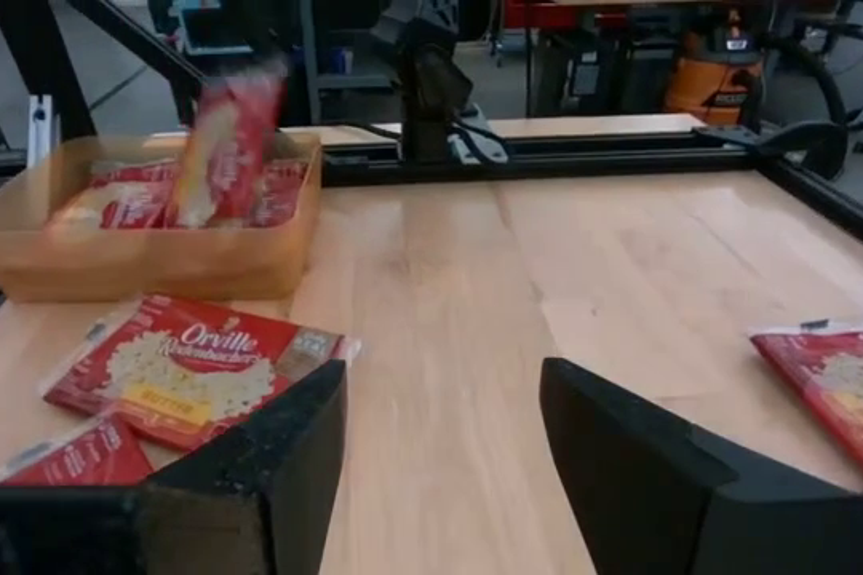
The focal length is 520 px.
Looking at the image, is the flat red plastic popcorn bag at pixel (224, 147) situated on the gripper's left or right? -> Left
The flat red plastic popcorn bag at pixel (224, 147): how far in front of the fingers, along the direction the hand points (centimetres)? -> About 32.5 centimetres
